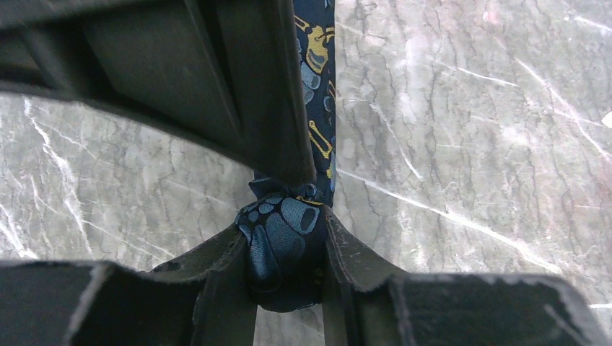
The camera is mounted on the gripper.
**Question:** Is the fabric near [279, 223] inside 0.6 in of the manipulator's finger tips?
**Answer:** No.

